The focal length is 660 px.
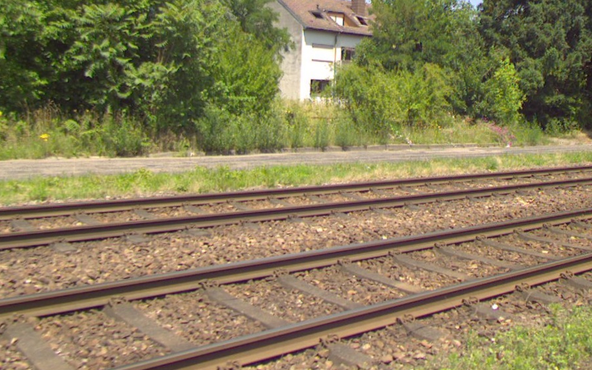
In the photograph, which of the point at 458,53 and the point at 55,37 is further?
the point at 458,53

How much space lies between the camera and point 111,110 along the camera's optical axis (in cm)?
1682

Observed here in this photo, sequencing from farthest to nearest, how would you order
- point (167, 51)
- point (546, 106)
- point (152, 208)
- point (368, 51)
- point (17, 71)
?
point (368, 51)
point (546, 106)
point (167, 51)
point (17, 71)
point (152, 208)

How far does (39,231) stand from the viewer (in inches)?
257

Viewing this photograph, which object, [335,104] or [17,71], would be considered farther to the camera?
[335,104]

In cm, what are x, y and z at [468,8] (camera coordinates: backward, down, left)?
(-4274, -1137, -1161)

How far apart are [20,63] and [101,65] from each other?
315 centimetres

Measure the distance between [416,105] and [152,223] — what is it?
1882cm

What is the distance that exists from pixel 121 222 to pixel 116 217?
127 cm

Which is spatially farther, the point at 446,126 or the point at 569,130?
the point at 569,130

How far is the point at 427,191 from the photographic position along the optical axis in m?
11.2

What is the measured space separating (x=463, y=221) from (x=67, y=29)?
12245mm

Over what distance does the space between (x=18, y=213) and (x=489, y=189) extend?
285 inches

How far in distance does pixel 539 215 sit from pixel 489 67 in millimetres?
22236

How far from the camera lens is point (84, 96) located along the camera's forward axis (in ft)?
55.2

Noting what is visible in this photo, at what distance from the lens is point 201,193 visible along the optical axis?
30.5 ft

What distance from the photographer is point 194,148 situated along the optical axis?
58.4 ft

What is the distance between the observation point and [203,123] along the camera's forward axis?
17.4 m

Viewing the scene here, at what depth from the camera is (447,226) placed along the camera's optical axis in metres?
8.12

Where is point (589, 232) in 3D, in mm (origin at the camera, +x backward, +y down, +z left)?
(-8017, 567, -3633)

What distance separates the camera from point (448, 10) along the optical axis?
40667mm

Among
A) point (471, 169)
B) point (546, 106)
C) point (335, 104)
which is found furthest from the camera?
point (546, 106)

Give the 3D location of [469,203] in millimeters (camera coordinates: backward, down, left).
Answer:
(-9678, 263, -2582)
